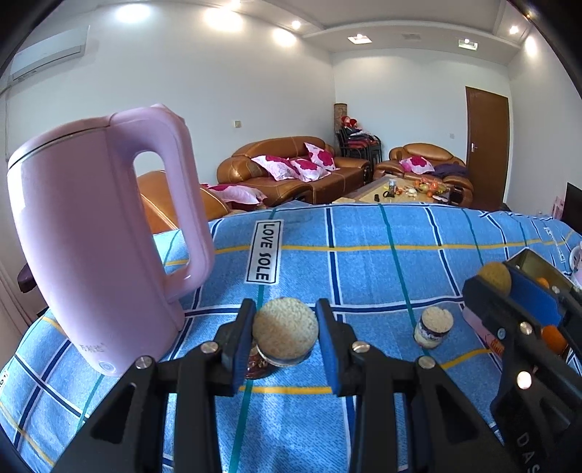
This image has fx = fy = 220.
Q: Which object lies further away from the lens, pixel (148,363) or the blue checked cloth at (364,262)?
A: The blue checked cloth at (364,262) is more distant.
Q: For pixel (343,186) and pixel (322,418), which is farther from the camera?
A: Pixel (343,186) is further away.
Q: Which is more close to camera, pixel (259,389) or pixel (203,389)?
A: Pixel (203,389) is nearer the lens.
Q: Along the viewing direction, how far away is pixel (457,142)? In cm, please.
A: Around 264.7 centimeters.
